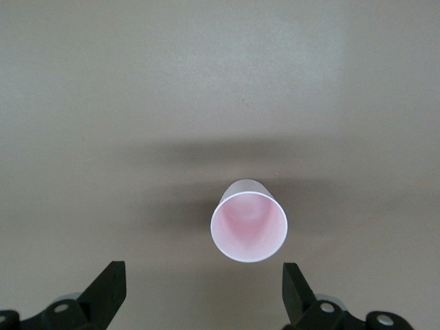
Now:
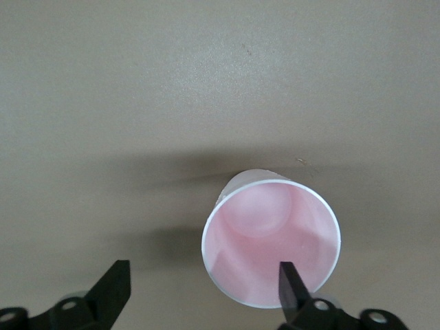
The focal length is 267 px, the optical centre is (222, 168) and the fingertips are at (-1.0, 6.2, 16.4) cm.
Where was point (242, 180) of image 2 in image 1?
[237, 188]
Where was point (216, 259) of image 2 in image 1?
[219, 234]
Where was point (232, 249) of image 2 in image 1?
[228, 228]
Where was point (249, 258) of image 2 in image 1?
[237, 233]
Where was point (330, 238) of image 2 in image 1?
[283, 231]
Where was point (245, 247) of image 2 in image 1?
[237, 227]
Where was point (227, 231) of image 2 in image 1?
[226, 218]
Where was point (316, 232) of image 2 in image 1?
[278, 226]
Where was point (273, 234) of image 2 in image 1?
[254, 221]
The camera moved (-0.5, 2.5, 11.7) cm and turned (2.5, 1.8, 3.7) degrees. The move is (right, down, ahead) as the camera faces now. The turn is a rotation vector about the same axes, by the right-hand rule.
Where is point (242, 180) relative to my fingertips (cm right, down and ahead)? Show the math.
Same point in image 1: (237, 188)
Lens distortion: small
With the camera's turn undone = (237, 188) rotated by (-2.5, -1.8, -3.7) degrees = (230, 199)
Shift in y = 199 − 180 = 19 px
Pixels from centre = 199 − 168 = 31 px
Depth = (focal length × move down − pixels from centre × move ahead) ÷ shift = (267 × 2.5 − 31 × 11.7) ÷ 19 = (667.5 − 362.7) ÷ 19 = 304.8 ÷ 19 = 16.0 cm
Right of the camera = (x − centre x) × depth ÷ focal length = (242 − 222) × 16.0 ÷ 267 = 1.2 cm
Down from the camera = (y − centre y) × depth ÷ focal length = (180 − 168) × 16.0 ÷ 267 = 0.7 cm
From the fingertips = (right, down, depth) − fingertips = (1.2, 0.7, 16.0) − (-1.0, 6.2, 16.4) = (2.2, -5.5, -0.4) cm
Between the fingers? no
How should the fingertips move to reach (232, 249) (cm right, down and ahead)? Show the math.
Same point in image 1: (228, 228)
Lens distortion: small
With the camera's turn undone = (228, 228) rotated by (-2.5, -1.8, -3.7) degrees = (224, 240)
Shift in y = 240 − 249 = -9 px, too small to triangulate
Depth ≈ 19.2 cm
Right of the camera = (x − centre x) × depth ÷ focal length = (232 − 222) × 19.2 ÷ 267 = 0.7 cm
Down from the camera = (y − centre y) × depth ÷ focal length = (249 − 168) × 19.2 ÷ 267 = 5.8 cm
From the fingertips = (right, down, depth) − fingertips = (0.7, 5.8, 19.2) − (-1.0, 6.2, 16.4) = (1.7, -0.4, 2.8) cm
Between the fingers? no
